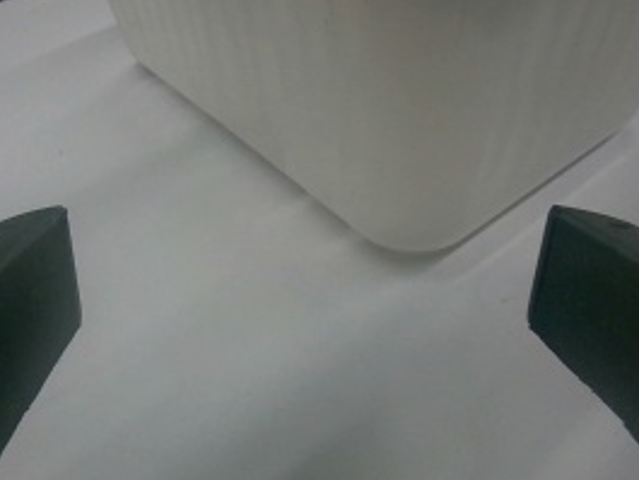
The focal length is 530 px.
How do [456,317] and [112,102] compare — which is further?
[112,102]

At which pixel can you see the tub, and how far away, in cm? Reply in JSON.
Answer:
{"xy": [432, 97], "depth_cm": 12.5}

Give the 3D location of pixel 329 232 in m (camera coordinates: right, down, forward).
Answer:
(0.003, -0.003, 0.191)

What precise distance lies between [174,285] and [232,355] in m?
0.037

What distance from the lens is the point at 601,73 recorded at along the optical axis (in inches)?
6.40

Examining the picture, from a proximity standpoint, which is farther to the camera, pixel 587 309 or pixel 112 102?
pixel 112 102

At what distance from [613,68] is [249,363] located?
0.140 meters

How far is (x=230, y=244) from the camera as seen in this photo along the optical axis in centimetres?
18.9

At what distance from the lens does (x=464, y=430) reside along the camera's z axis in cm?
13.9

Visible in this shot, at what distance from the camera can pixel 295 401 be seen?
0.146m

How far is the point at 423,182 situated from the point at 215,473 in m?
0.094

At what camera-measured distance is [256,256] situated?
184mm

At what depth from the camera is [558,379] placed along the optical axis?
0.149 m

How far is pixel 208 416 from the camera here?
143 mm

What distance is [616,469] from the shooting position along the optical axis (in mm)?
132

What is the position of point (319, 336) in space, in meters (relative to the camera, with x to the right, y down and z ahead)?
(0.000, 0.029, 0.161)

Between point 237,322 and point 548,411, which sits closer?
point 548,411
